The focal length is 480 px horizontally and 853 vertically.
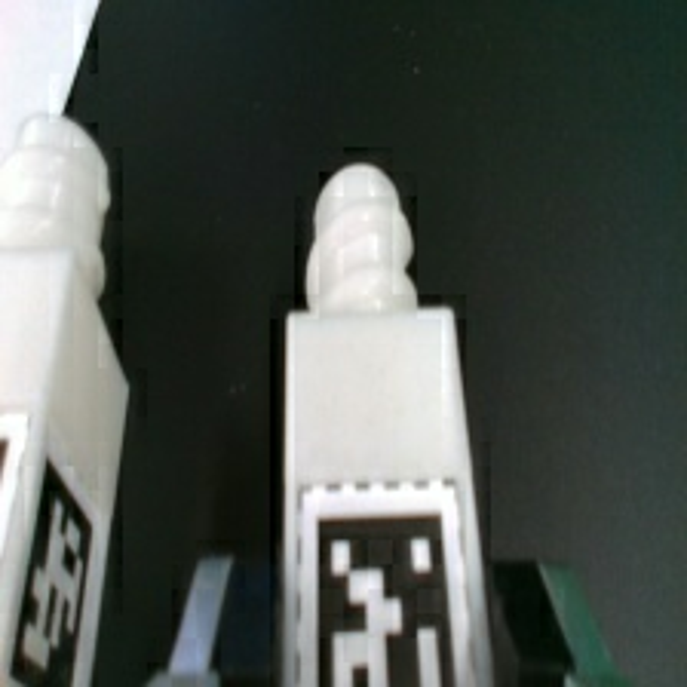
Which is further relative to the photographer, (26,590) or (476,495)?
(476,495)

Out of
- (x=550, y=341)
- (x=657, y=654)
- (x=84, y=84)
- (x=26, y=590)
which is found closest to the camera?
(x=26, y=590)

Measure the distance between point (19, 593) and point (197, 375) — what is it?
48mm

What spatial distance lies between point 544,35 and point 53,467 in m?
0.151

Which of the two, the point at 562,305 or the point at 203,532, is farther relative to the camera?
the point at 562,305

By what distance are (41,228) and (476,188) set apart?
10.5 centimetres

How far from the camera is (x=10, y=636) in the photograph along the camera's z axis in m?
0.068

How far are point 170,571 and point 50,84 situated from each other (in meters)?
0.094

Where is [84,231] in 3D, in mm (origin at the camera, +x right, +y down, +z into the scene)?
(-55, -13, 102)

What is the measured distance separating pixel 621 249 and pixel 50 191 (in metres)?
0.138

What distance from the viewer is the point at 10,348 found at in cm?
8.0

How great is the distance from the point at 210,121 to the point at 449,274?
7.2 cm

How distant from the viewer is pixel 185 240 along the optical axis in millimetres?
126

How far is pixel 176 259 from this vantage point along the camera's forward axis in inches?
4.88

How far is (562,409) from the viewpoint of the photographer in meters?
0.115

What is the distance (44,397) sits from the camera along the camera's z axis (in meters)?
0.078

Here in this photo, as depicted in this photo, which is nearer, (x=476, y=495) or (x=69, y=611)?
(x=69, y=611)

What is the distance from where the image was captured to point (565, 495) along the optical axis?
0.108 m

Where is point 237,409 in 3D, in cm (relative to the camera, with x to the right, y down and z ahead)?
(-2.6, 0.9, 11.2)

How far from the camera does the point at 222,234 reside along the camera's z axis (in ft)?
0.417

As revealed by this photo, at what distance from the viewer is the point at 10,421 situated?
7.7 centimetres

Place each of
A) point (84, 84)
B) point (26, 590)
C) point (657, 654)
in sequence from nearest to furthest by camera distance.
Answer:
point (26, 590) → point (657, 654) → point (84, 84)

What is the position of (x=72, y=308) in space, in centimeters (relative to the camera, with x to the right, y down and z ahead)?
(-4.9, -0.3, 8.6)
